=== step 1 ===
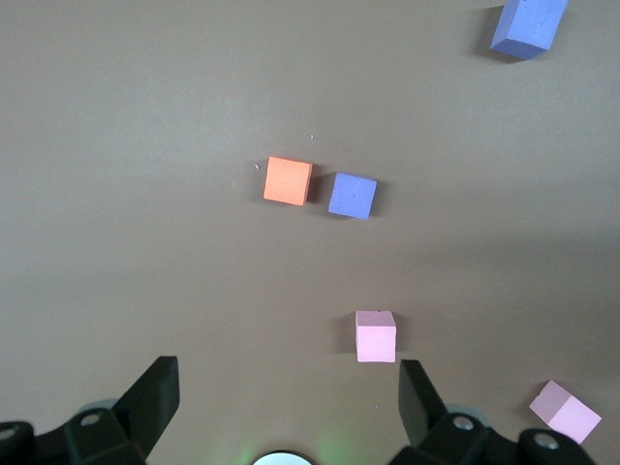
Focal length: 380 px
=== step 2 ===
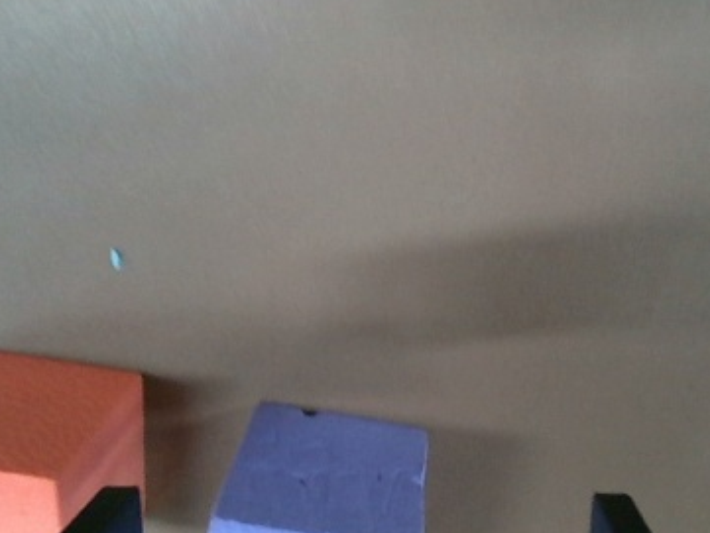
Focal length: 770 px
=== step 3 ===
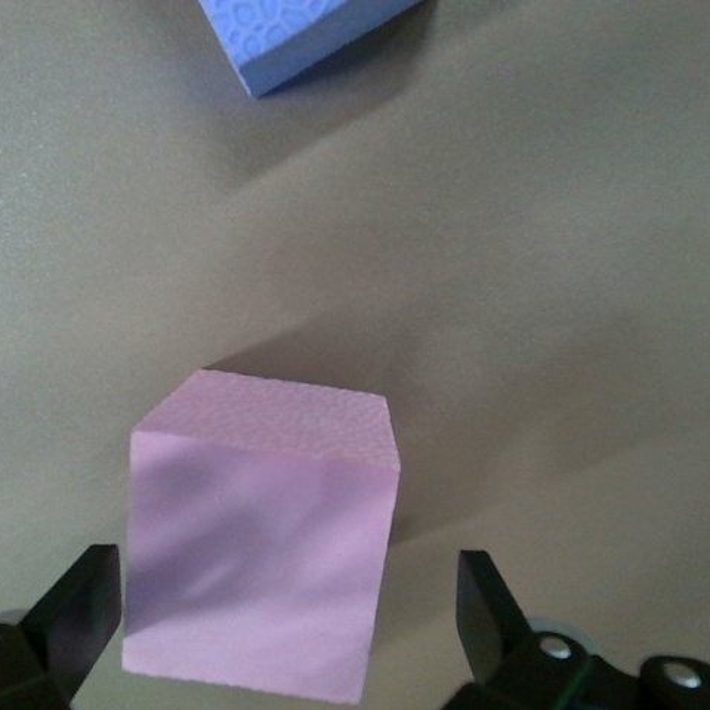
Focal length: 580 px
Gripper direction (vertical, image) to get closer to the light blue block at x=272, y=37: up.
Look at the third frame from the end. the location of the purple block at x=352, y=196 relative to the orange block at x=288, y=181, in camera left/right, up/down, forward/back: 9.4cm right, 2.2cm down and 0.2cm back
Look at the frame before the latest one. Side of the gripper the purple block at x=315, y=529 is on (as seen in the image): left
